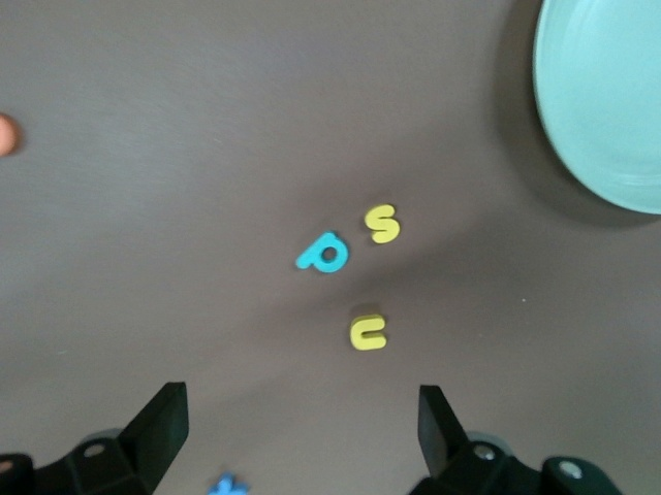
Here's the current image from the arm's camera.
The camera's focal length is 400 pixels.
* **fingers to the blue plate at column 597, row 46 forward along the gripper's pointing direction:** 3.9 in
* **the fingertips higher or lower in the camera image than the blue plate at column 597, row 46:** lower
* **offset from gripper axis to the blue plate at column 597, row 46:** right by 6.9 in, then up by 6.9 in
